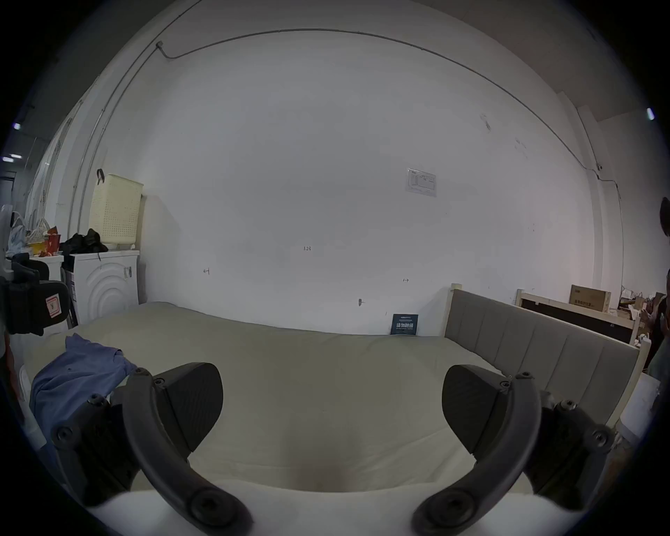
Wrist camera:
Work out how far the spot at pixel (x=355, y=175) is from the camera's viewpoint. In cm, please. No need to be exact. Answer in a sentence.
The camera is 110 cm from the spot at pixel (x=355, y=175).
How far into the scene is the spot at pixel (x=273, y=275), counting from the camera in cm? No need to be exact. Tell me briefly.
Depth: 111 cm.
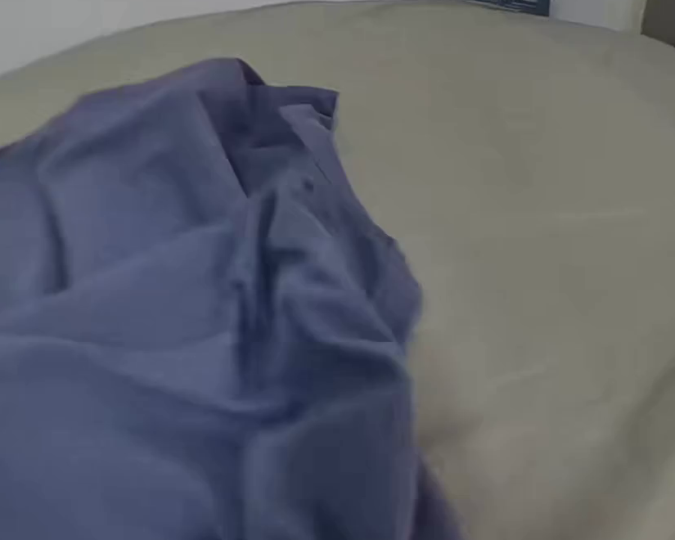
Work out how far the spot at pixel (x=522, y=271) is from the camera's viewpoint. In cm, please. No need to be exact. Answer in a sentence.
The camera is 19 cm from the spot at pixel (x=522, y=271).
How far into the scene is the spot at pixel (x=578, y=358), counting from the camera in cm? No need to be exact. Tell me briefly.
Depth: 16 cm.
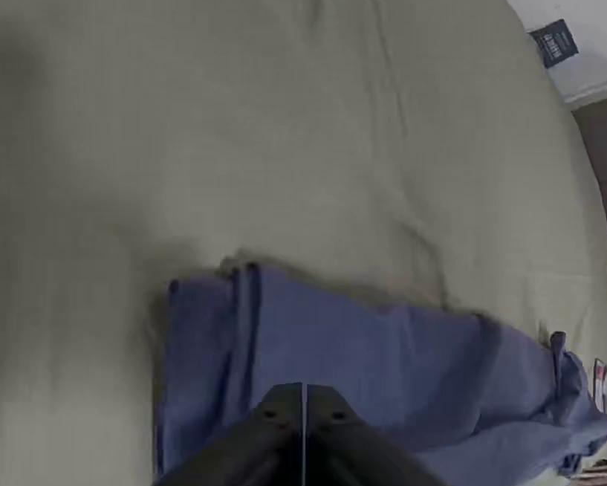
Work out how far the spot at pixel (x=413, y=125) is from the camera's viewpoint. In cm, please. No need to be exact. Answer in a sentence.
The camera is 30 cm from the spot at pixel (x=413, y=125).
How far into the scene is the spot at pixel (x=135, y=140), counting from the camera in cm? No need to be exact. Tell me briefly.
Depth: 14 cm.
